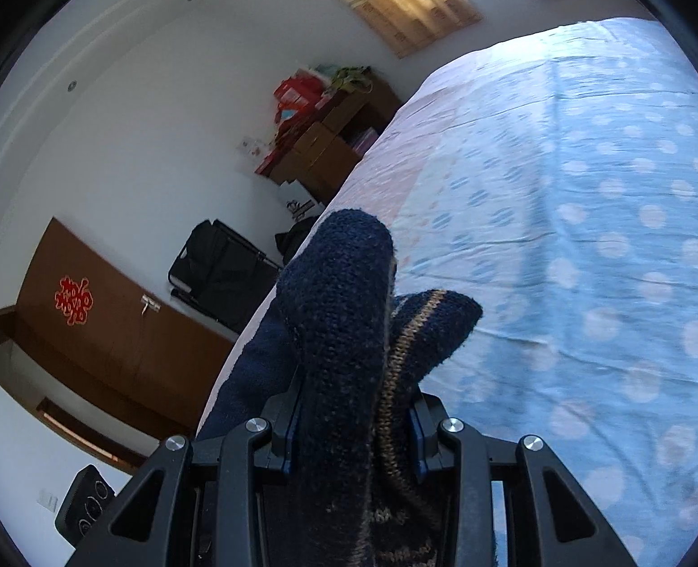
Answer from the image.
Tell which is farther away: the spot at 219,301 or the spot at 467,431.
spot at 219,301
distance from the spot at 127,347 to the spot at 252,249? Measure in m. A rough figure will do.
1.2
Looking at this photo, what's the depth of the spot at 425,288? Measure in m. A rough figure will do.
0.3
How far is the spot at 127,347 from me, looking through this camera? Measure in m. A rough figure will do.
1.4
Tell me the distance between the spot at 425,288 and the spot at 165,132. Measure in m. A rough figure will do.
2.2
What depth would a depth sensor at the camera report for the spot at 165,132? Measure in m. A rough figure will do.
1.5
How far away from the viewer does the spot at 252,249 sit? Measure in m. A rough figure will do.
1.8
